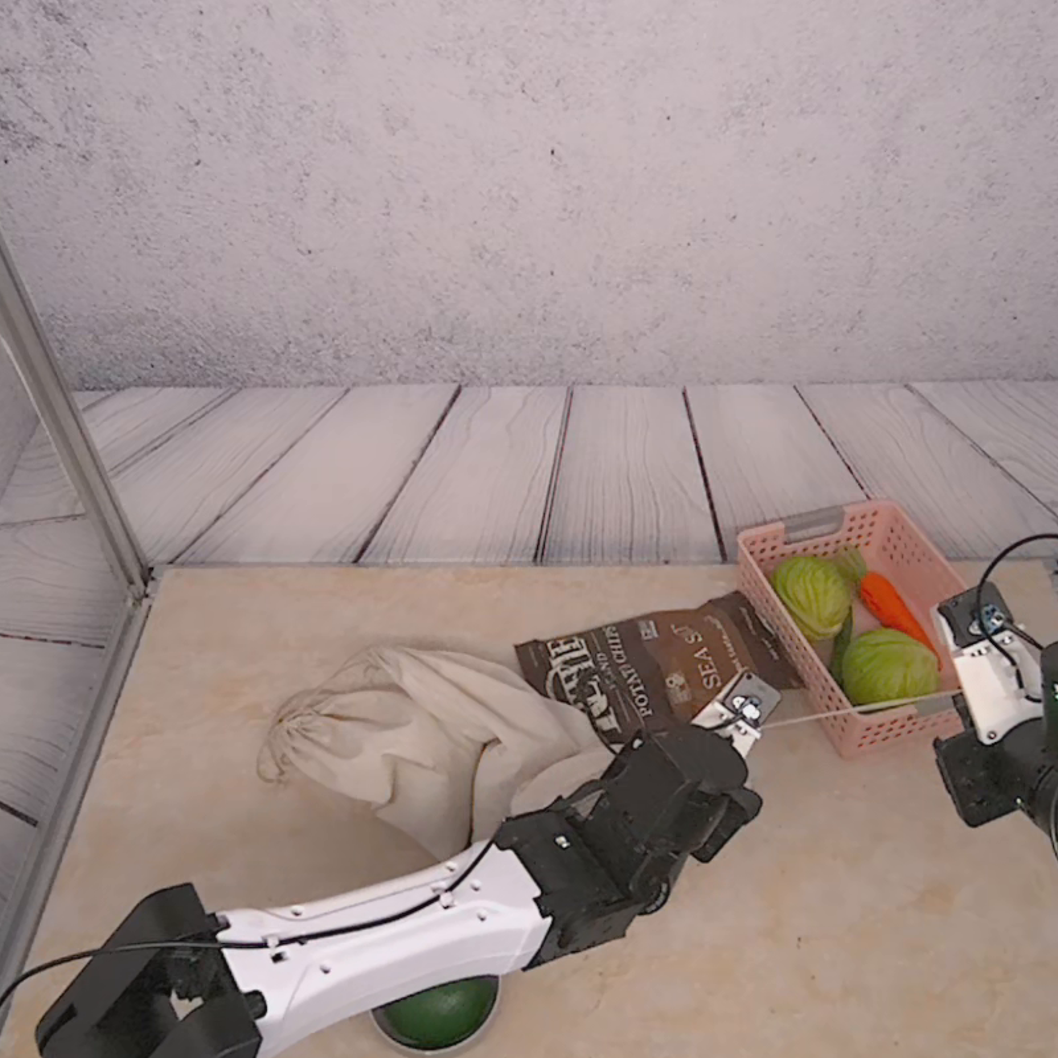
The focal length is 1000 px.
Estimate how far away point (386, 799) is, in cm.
94.7
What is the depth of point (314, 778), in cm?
98.7
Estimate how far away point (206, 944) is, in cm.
47.3
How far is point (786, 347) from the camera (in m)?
1.042
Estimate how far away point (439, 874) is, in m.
0.548
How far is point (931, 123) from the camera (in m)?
0.878
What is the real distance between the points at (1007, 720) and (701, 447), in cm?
61.4
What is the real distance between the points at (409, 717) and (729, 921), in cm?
35.9
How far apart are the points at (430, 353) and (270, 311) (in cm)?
16.6
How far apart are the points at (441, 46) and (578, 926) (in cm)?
72.0
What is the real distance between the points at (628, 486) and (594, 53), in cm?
46.4
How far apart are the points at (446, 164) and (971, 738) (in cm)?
67.3
